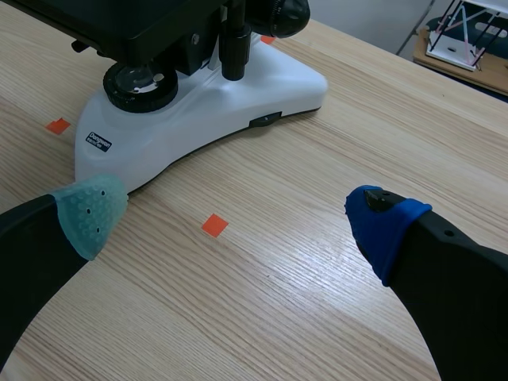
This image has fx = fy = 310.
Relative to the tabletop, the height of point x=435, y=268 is 21.1 cm.
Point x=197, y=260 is 0.0 cm above the tabletop.
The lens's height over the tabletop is 28.5 cm.
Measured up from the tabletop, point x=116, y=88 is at 8.7 cm.
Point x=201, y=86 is 6.9 cm above the tabletop.
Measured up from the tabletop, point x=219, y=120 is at 4.4 cm.
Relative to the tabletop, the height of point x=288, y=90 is 4.6 cm.
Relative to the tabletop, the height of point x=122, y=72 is 8.9 cm.
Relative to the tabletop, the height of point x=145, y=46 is 17.3 cm.
